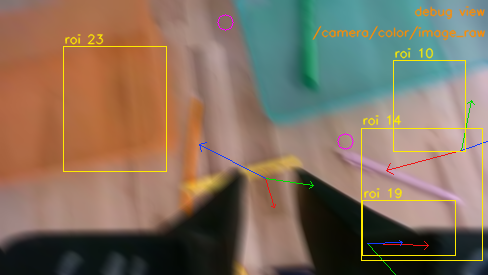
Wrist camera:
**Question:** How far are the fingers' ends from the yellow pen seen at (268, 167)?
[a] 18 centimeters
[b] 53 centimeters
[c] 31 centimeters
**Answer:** [a]

